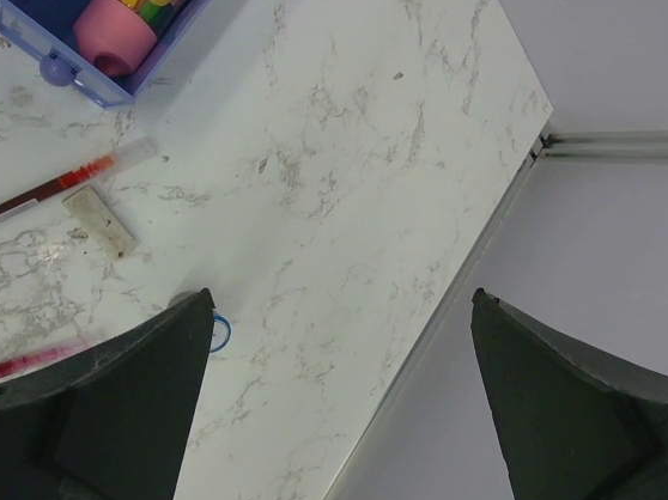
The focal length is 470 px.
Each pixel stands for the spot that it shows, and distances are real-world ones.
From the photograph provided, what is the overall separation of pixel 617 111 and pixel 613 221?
0.141 metres

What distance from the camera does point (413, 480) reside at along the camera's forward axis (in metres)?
0.537

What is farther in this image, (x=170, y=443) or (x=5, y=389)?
(x=170, y=443)

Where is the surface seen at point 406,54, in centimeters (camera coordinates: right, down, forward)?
(7.4, -19.9, 46.9)

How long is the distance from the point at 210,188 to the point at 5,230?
0.141 meters

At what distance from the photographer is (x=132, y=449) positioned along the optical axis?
0.095 metres

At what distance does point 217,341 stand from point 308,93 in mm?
232

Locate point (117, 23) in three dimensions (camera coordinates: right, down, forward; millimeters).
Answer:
(-132, -139, 284)

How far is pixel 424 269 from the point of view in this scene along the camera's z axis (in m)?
0.536

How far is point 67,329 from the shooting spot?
34.1 cm

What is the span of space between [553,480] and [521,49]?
0.592 metres

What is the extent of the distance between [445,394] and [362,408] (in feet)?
0.389

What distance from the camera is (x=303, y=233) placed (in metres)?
0.438

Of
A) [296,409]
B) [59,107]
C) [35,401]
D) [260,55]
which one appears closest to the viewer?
[35,401]

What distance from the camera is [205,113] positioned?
14.50 inches

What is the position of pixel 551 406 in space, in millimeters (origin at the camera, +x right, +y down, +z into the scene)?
(42, 30, 90)

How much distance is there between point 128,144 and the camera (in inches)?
13.35

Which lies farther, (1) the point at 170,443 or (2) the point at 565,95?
(2) the point at 565,95

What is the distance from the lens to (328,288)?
0.465 meters

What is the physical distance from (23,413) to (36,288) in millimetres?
308

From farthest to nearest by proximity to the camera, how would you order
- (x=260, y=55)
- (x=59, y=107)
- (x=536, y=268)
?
(x=536, y=268) > (x=260, y=55) > (x=59, y=107)

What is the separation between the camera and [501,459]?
1.595 feet
